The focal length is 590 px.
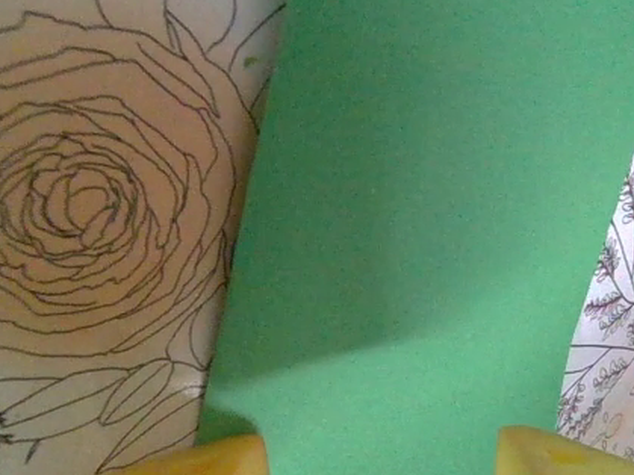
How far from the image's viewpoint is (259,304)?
0.277 ft

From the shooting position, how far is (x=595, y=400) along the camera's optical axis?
163mm

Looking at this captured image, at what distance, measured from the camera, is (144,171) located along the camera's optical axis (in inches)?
2.74

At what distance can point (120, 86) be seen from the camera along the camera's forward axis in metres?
0.065

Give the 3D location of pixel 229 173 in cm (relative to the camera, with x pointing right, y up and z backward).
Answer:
(-1.1, 0.8, -7.6)

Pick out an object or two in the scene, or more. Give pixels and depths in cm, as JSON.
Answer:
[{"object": "green sheet", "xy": [439, 182], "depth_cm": 9.6}]

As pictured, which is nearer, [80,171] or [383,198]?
[80,171]

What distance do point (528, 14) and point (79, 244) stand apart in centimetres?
7.7

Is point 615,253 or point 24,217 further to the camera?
point 615,253

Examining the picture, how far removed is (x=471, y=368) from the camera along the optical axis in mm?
118

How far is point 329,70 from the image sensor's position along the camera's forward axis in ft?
0.257

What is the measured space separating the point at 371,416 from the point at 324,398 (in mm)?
13

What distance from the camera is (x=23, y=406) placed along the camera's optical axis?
7.1 centimetres

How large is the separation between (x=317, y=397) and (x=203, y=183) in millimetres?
42

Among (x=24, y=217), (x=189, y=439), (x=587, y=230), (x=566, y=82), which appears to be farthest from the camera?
(x=587, y=230)

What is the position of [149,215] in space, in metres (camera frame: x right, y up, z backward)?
(-0.020, 0.003, -0.072)

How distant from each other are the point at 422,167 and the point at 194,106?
0.126 ft

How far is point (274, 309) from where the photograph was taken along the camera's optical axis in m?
0.086
